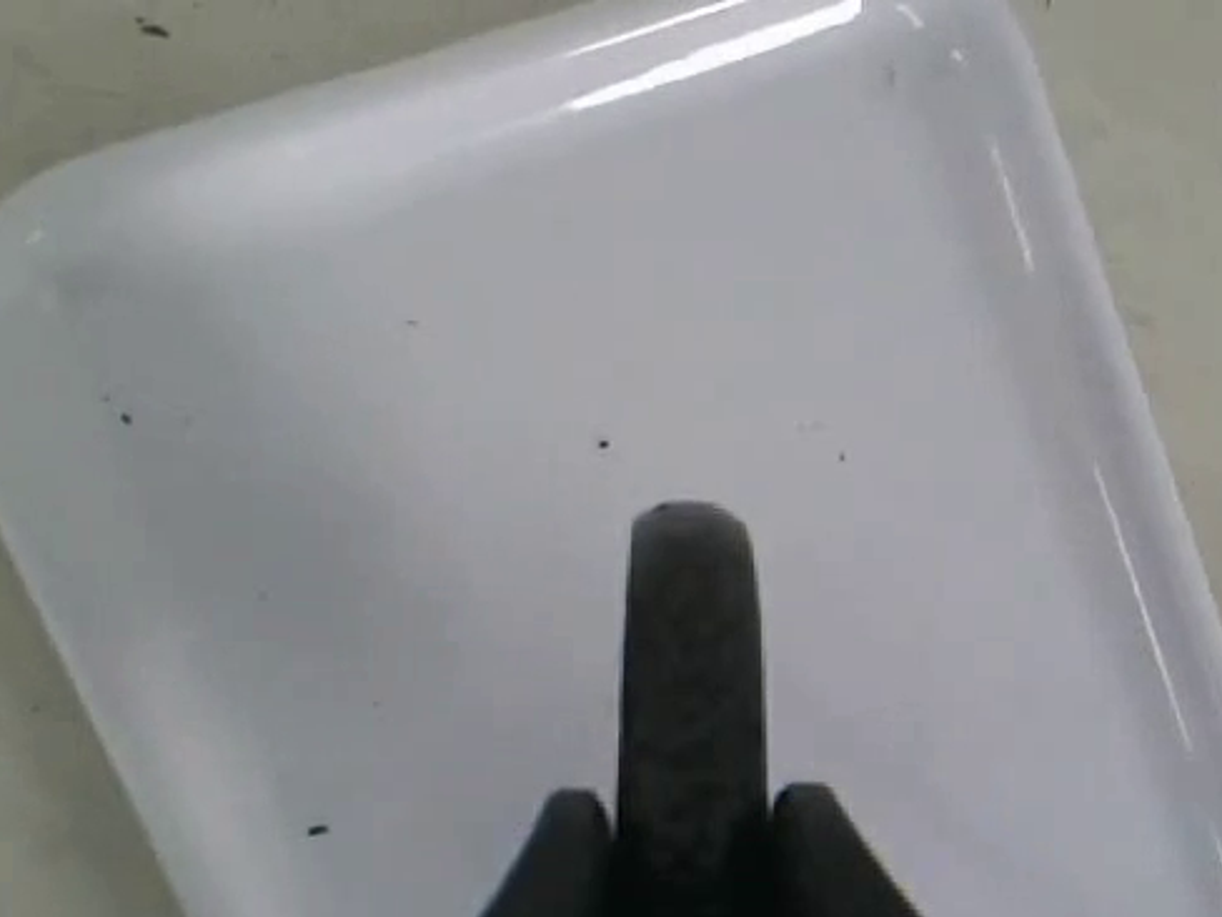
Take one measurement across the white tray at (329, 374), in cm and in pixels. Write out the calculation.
Real size: about 20.2 cm
Edge pixels: (151, 836), (1175, 494)
Size in pixels = sqrt((1175 - 151)^2 + (836 - 494)^2) = 1080 px
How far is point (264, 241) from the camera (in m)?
0.20
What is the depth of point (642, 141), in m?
0.22
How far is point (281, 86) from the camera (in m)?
0.20
